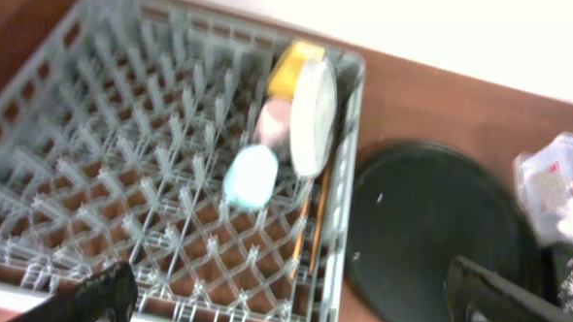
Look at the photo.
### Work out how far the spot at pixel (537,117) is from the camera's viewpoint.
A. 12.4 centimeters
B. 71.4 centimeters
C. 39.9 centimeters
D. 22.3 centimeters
B

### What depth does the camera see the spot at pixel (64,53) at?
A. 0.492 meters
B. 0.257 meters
A

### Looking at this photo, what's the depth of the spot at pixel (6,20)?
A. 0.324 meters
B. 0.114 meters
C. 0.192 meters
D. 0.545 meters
D

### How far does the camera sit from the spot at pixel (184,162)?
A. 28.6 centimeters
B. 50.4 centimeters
B

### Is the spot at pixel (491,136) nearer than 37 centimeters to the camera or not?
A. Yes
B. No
B

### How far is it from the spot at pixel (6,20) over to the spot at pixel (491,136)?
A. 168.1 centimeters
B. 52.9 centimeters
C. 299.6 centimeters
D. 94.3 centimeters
D

